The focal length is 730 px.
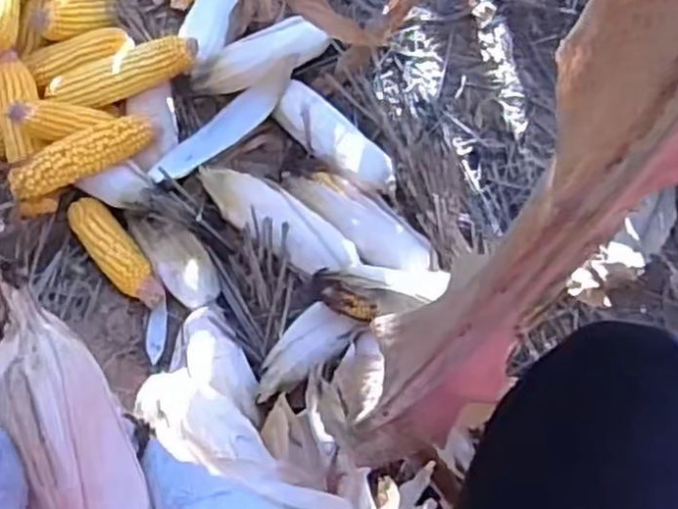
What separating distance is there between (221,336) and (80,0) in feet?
1.590

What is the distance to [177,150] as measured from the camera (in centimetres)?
92.1

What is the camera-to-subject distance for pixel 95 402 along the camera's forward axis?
352 millimetres

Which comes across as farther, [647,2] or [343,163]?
[343,163]

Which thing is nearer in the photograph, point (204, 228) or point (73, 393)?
point (73, 393)

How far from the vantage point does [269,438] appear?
764mm

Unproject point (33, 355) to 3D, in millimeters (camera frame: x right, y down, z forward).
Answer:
(-141, 47, 331)

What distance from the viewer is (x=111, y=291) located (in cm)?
88.0

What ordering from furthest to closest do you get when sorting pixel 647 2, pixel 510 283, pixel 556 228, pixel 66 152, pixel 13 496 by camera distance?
pixel 66 152
pixel 13 496
pixel 510 283
pixel 556 228
pixel 647 2

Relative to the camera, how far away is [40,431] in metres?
0.333

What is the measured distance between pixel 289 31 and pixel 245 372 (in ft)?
1.403

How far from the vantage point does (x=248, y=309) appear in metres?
0.881

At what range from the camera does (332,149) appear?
35.75 inches

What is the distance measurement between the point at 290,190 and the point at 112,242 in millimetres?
228

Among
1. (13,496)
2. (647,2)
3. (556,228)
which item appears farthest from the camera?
(13,496)

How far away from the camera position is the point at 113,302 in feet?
2.871

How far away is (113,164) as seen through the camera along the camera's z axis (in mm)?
860

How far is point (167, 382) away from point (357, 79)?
1.458ft

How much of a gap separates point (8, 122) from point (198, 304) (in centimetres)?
32.9

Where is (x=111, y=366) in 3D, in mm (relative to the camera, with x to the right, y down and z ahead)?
(-262, 128, 827)

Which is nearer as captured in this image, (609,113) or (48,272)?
(609,113)

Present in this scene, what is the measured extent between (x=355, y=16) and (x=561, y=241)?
81.4 cm

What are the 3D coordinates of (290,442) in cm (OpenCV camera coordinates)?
(-5.2, 19.6, 77.6)
